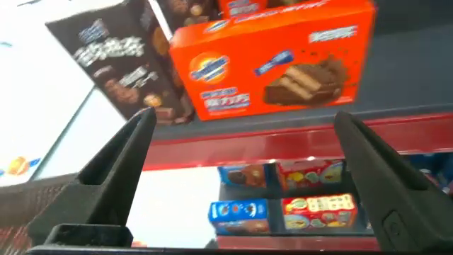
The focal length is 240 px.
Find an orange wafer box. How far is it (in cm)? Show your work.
Position in the image: (274, 60)
Endpoints: (178, 70), (366, 47)
Span in pixels = √((366 - 178)² + (70 - 47)²) = 189 px
Real span ≈ 16.5 cm
Depth = focal length · real span / span in pixels = 240 · 16.5 / 189 = 21.0 cm
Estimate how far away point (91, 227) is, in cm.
6.6
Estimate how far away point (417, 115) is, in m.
0.22
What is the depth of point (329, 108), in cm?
24.4
